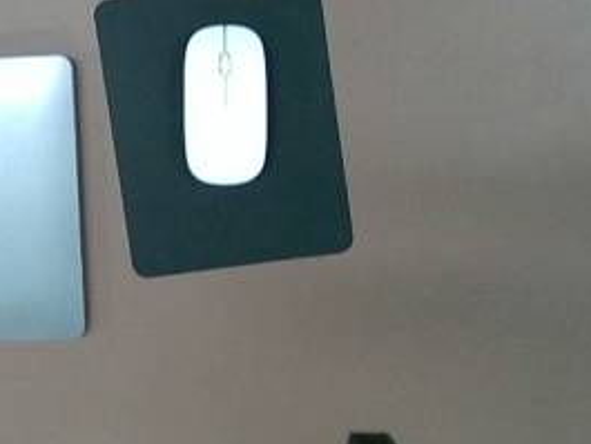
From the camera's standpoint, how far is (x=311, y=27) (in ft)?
2.05

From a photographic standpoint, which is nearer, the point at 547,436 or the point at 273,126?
the point at 273,126

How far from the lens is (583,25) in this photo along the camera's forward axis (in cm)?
64.4

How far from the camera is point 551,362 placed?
0.69 meters

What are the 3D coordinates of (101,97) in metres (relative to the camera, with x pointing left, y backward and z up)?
(0.142, -0.619, 0.092)

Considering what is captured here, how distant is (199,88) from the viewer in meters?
0.61

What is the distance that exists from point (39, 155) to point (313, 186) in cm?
20.2

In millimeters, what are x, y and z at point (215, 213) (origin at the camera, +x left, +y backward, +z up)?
(60, -641, 7)

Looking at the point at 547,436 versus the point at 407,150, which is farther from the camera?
the point at 547,436

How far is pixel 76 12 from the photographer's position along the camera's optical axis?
60.7cm

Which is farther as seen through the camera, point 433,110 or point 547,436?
point 547,436

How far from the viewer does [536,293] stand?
2.213 ft

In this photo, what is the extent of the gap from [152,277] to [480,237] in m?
0.24

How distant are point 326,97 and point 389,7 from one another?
0.08m

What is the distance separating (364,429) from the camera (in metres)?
0.70

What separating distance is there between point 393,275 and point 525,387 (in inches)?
5.04

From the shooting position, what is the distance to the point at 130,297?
2.121 feet

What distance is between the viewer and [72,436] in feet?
2.17

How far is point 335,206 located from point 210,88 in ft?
0.42

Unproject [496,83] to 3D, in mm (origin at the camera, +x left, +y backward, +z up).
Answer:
(-141, -645, 100)

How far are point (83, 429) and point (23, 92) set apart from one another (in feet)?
0.86
